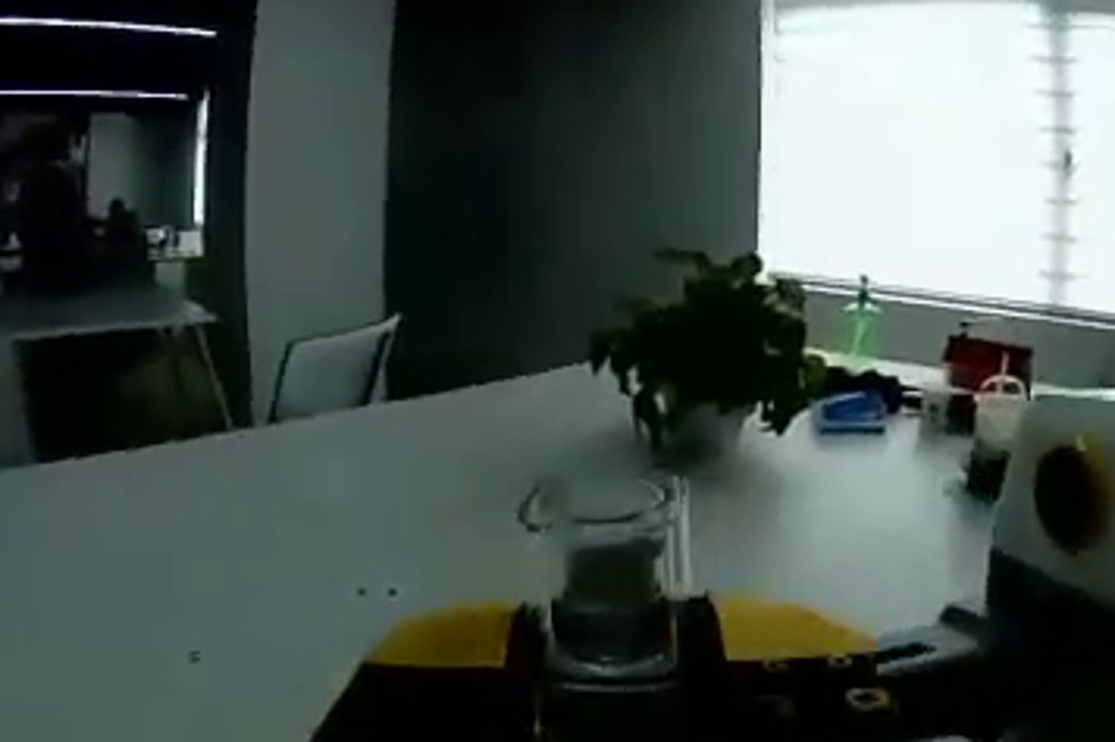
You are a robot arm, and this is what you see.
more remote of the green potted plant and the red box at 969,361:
the red box
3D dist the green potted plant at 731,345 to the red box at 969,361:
66cm
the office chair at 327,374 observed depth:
131cm
